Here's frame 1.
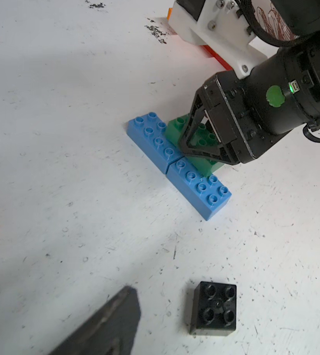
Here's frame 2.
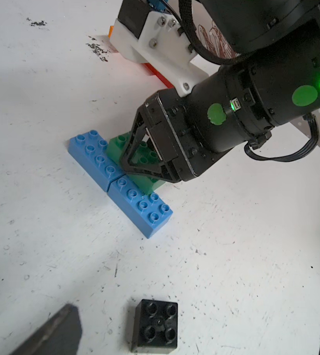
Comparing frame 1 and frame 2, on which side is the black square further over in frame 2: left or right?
left
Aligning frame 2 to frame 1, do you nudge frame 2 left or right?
right
